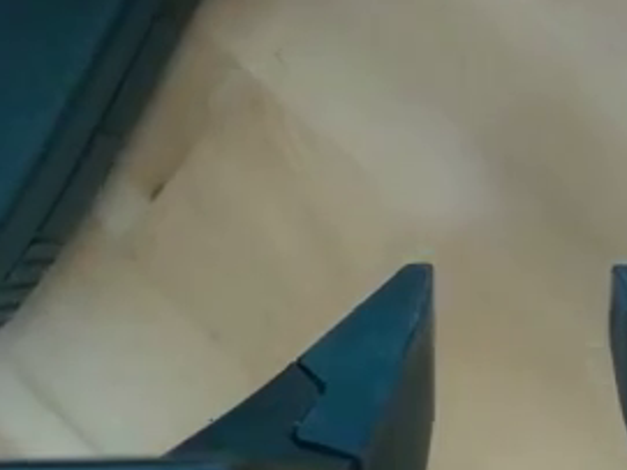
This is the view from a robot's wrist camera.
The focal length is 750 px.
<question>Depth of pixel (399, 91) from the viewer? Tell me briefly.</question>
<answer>Estimated at 0.145 metres.</answer>
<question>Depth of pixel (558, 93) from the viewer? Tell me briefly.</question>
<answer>Estimated at 0.136 metres.</answer>
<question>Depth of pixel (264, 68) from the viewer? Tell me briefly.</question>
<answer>Estimated at 0.153 metres.</answer>
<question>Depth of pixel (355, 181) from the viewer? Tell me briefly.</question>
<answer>Estimated at 0.149 metres.</answer>
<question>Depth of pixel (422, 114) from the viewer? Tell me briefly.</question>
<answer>Estimated at 0.144 metres.</answer>
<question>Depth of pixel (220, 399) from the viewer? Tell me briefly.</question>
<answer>Estimated at 0.160 metres.</answer>
